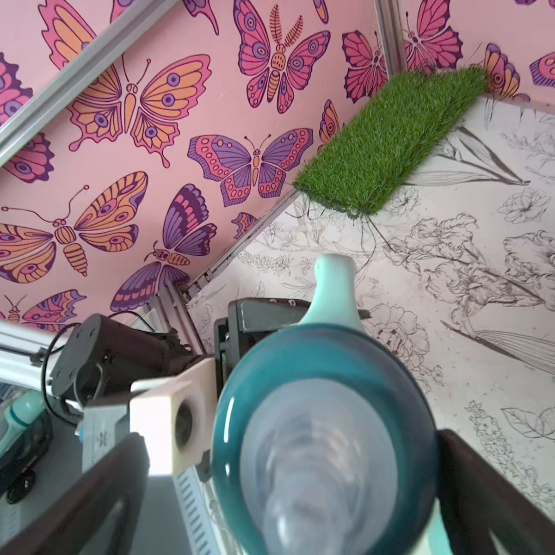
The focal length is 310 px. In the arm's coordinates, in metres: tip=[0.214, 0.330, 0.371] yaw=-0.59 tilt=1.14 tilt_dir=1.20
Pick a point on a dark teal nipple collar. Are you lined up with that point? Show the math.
Dark teal nipple collar: pixel (324, 379)
Where the gripper would land if lowered vertically: (289, 450)
Error right in the image ~ 0.019 m
Error up in the image ~ 0.013 m
Image right, in the arm's axes = (cos(yaw), sin(yaw)) = (cos(-0.59), sin(-0.59)) = (0.831, -0.556)
Image up, in the arm's axes = (-sin(yaw), cos(yaw)) = (0.556, 0.831)
Move = error right * image right + error up * image up = 0.019 * (0.831, -0.556) + 0.013 * (0.556, 0.831) = (0.023, 0.000) m
Target = tip + move = (0.214, 0.330) + (0.023, 0.000) = (0.237, 0.330) m
Length of the move = sqrt(0.023**2 + 0.000**2) = 0.023 m
Lined up (within 0.02 m)? 0.023 >= 0.02, so no
